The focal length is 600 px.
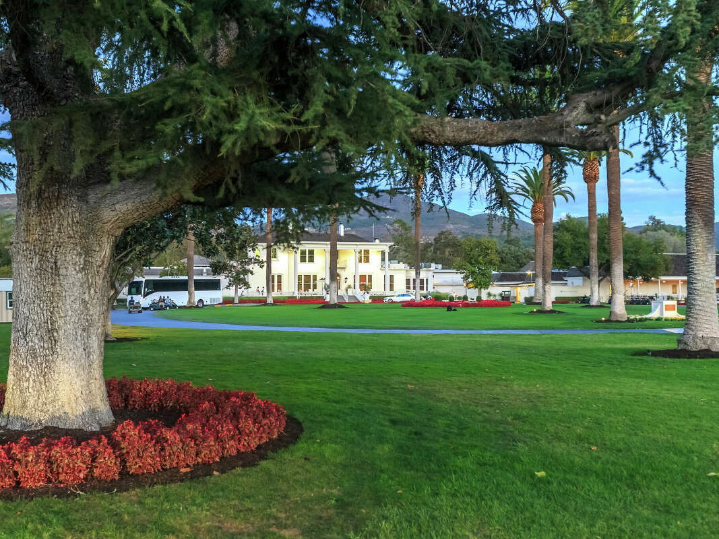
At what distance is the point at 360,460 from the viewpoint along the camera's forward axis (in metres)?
5.92

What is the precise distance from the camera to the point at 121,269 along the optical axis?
20.5m

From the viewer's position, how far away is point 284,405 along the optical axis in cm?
864

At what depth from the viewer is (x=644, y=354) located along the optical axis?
14855 mm

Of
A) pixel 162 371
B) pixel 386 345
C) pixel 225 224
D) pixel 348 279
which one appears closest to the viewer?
pixel 225 224

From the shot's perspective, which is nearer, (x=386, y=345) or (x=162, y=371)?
(x=162, y=371)

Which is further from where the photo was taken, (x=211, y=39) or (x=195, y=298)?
(x=195, y=298)

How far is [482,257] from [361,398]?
1869 inches

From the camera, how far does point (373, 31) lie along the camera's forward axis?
16.8 feet

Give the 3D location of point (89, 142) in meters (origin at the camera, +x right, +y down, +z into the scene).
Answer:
(-2.17, -1.02, 4.89)

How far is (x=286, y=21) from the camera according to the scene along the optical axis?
15.9ft

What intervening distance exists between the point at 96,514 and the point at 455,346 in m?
14.1

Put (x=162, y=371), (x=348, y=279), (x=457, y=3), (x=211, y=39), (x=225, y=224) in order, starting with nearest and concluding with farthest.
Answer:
(x=211, y=39), (x=457, y=3), (x=225, y=224), (x=162, y=371), (x=348, y=279)

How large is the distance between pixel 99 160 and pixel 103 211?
0.60 meters

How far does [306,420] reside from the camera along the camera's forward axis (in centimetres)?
766

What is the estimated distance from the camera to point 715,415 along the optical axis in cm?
779

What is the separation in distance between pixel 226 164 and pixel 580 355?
12.2 meters

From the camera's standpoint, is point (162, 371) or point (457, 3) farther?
point (162, 371)

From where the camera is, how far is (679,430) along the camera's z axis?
696 cm

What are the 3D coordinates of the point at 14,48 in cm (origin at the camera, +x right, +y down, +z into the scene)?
(-310, -199, 546)

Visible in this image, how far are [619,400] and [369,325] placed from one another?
63.1 ft

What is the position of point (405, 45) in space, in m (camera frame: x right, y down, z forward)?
(0.49, -2.41, 6.47)

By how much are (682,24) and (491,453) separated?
4.24 m
